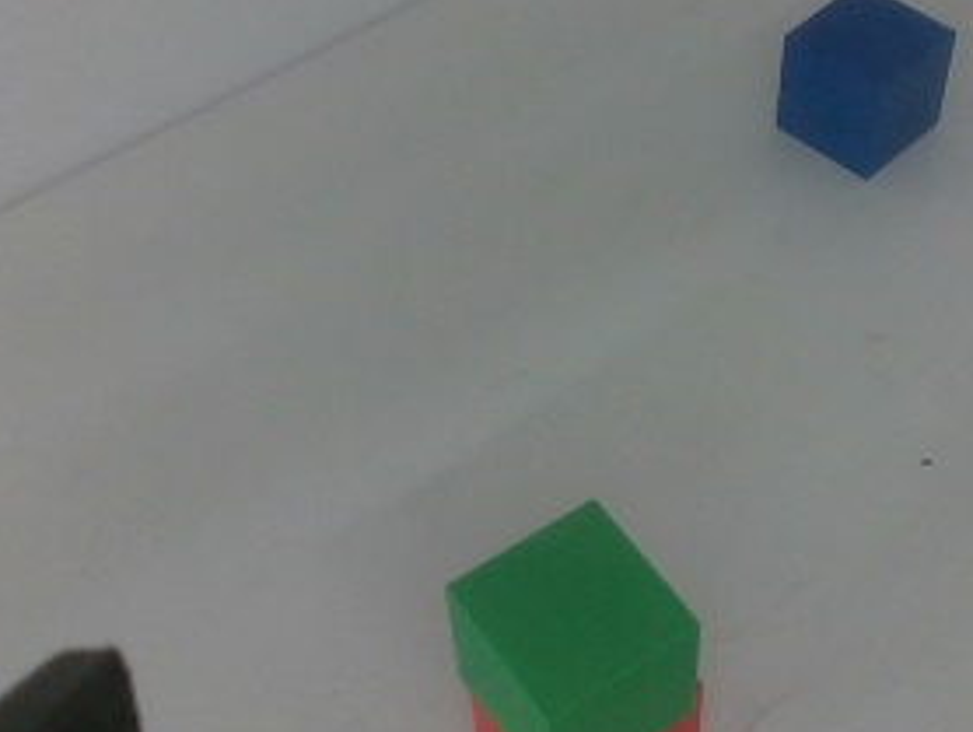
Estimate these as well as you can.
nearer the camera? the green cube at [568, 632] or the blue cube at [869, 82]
the green cube
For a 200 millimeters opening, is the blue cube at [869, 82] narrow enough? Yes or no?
yes
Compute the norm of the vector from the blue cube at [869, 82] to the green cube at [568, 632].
30.2 centimeters
